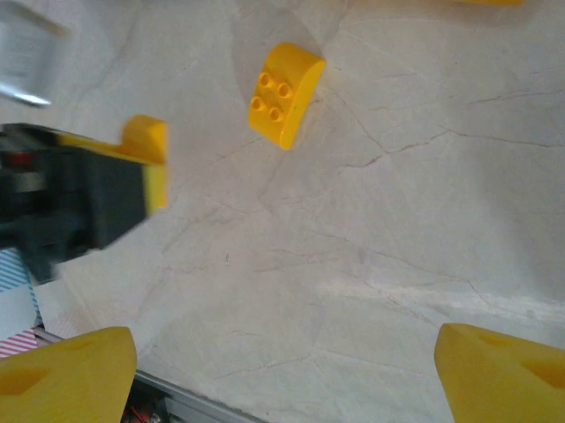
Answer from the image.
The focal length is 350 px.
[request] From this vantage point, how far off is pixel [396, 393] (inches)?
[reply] 9.5
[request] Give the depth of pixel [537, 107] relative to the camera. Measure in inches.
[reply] 6.4
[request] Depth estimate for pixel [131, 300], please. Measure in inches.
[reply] 16.9
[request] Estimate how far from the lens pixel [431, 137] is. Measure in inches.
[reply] 7.6
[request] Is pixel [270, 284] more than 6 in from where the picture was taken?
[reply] yes
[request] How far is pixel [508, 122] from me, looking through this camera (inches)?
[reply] 6.7
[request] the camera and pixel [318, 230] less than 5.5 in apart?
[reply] no
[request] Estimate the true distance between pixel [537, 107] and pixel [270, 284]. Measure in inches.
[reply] 8.3
